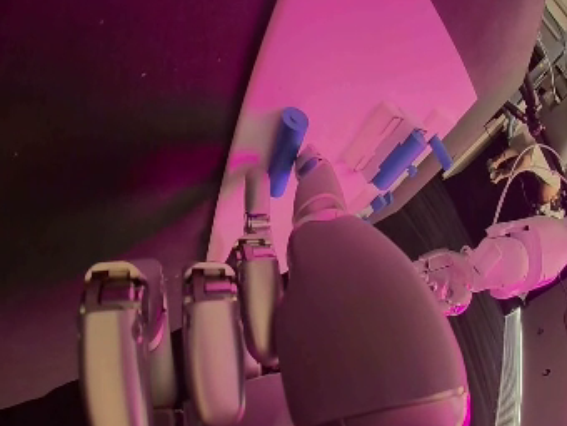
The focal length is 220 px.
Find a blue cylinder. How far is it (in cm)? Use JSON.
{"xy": [294, 124], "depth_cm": 10.8}
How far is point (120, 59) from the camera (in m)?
0.05
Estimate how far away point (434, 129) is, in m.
0.25
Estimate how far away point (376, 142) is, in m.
0.17
